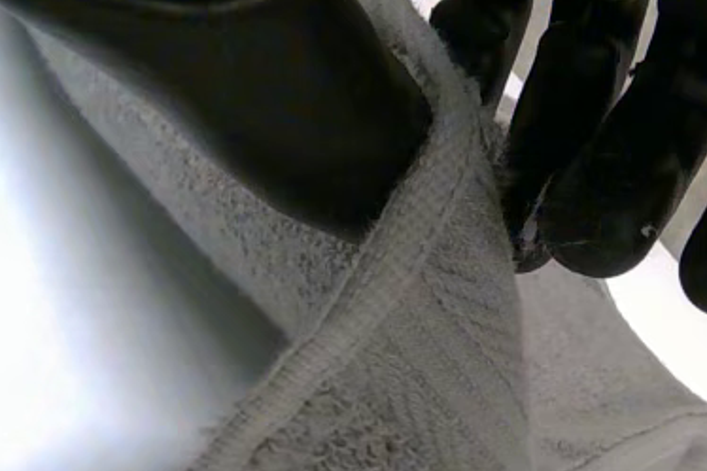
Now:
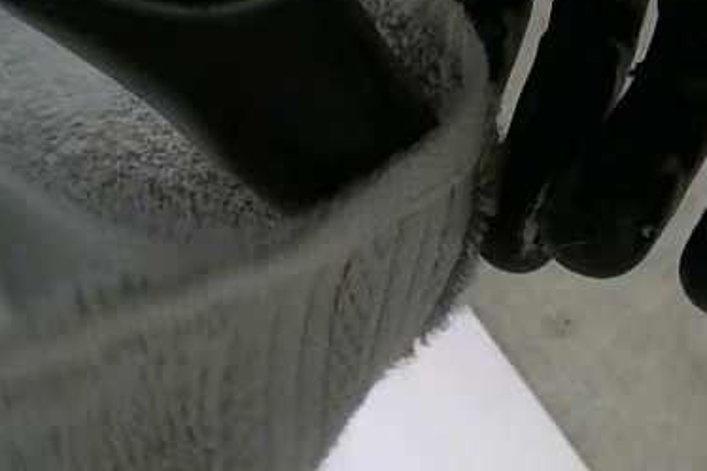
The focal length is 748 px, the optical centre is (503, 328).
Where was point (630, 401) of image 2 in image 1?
out of view
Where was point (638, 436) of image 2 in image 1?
out of view
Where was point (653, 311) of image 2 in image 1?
out of view
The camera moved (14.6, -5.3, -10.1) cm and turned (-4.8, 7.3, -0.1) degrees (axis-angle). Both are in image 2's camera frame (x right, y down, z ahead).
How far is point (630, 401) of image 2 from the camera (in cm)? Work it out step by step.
Same point in image 1: out of view, so can't triangulate
Estimated depth: about 73.8 cm
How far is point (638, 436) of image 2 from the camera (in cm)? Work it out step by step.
Same point in image 1: out of view, so can't triangulate
Estimated depth: about 73.9 cm
